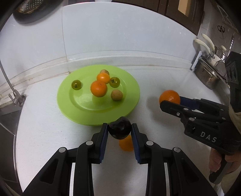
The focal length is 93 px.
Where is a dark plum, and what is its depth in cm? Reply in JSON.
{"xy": [119, 129], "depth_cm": 10.6}
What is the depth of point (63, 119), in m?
0.184
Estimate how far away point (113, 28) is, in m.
0.230
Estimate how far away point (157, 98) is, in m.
0.259
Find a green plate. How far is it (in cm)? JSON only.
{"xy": [75, 104], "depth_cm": 20.4}
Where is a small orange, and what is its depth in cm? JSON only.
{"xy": [126, 144], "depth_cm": 14.6}
